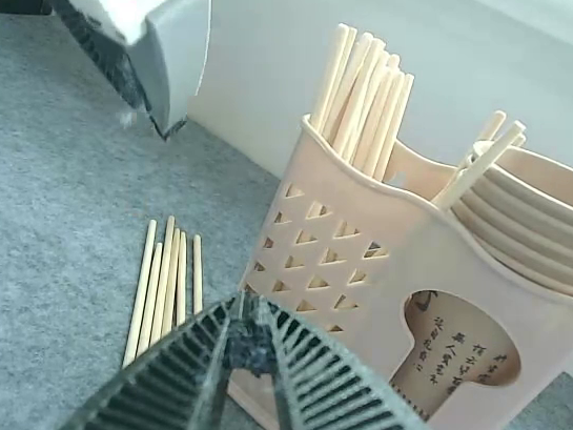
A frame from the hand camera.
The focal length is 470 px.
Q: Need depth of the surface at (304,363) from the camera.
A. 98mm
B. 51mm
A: A. 98mm
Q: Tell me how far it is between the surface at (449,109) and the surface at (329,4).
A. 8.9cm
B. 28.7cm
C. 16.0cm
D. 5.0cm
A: C. 16.0cm
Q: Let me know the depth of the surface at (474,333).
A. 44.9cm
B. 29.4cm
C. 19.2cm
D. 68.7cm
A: C. 19.2cm
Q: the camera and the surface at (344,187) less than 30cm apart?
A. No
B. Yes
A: B. Yes
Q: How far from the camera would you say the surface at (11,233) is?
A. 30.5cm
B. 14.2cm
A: A. 30.5cm
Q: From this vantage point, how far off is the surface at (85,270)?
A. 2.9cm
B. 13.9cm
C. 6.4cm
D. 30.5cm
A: D. 30.5cm
